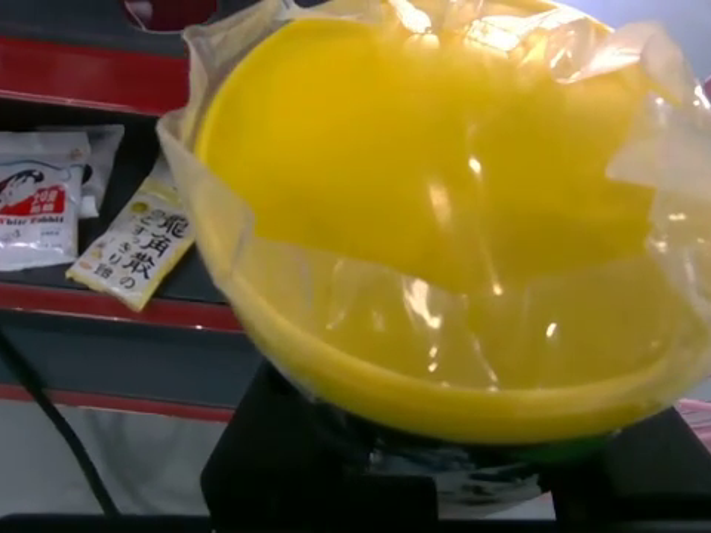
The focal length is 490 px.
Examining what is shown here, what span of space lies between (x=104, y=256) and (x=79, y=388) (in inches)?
18.69

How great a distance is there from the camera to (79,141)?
788mm

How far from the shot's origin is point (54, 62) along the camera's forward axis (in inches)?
14.09

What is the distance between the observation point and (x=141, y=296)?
0.695m

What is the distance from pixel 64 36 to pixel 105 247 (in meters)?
0.429

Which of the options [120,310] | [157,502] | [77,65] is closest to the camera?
[77,65]

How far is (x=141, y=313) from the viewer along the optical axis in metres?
0.720

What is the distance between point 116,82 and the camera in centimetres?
36.0

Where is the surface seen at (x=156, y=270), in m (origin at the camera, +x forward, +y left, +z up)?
(0.712, 0.275, -0.006)

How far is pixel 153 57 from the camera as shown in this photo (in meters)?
0.347

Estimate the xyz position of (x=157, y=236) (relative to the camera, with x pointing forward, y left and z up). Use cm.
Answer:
(74.0, 28.4, 4.3)

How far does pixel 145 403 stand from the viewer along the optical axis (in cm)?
104.4

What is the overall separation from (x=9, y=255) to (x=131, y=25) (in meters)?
0.524

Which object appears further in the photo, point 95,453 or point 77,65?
point 95,453

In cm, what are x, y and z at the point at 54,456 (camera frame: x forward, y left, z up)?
(111.2, 64.2, -40.9)

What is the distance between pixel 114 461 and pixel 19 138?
688mm

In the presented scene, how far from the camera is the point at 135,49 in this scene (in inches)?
13.67

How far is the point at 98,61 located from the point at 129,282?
40.6cm

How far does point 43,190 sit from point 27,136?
9.8 cm

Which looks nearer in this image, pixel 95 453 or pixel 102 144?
pixel 102 144

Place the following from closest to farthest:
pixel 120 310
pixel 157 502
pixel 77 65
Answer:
1. pixel 77 65
2. pixel 120 310
3. pixel 157 502

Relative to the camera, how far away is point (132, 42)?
13.68 inches

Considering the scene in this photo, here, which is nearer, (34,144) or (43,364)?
(34,144)
